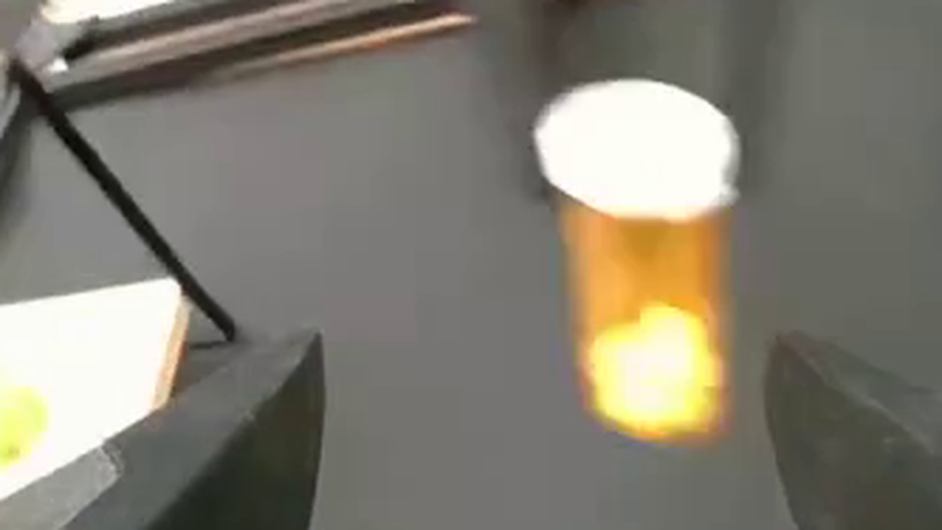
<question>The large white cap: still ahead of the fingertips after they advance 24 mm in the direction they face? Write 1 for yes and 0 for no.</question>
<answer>1</answer>
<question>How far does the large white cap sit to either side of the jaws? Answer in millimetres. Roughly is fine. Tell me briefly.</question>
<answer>Best guess: 17 mm right.</answer>
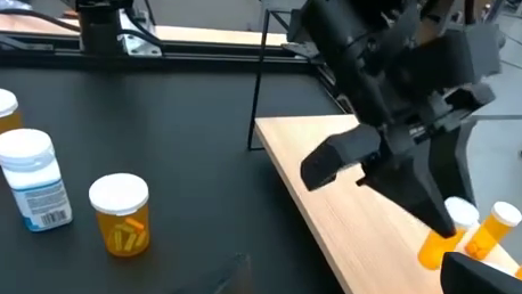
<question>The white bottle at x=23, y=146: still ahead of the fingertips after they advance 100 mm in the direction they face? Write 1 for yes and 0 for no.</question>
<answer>1</answer>
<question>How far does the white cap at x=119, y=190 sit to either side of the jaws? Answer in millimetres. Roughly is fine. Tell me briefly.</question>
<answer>Best guess: 171 mm left.</answer>
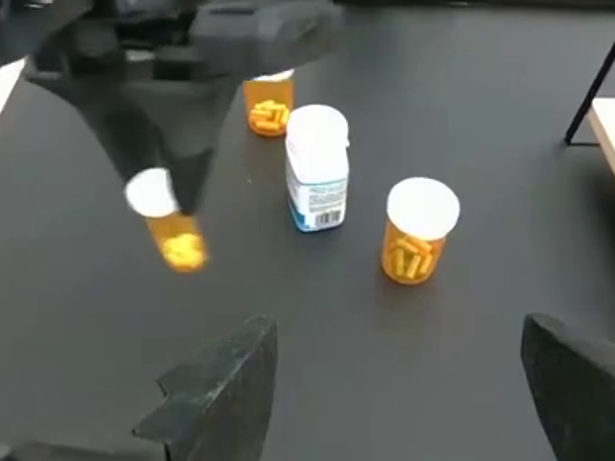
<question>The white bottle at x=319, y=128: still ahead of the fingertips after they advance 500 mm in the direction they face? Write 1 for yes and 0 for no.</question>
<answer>0</answer>
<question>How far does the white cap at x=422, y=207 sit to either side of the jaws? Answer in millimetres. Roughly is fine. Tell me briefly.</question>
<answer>Best guess: 36 mm right.</answer>
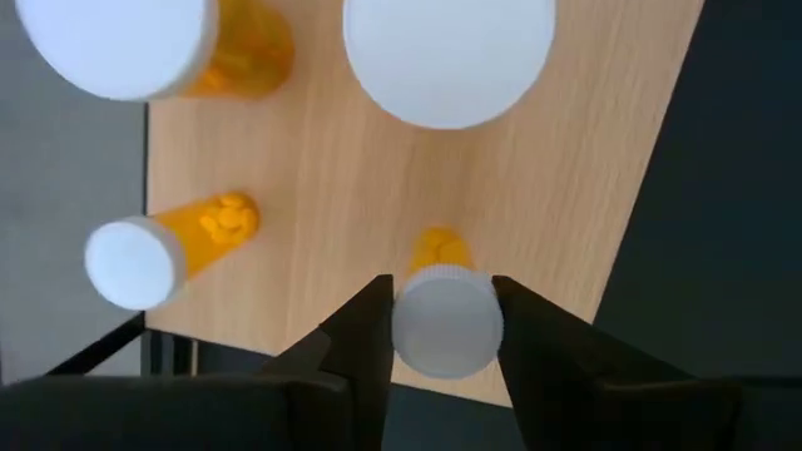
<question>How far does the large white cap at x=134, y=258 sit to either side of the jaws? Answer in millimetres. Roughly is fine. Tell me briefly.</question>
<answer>Best guess: 90 mm left.</answer>
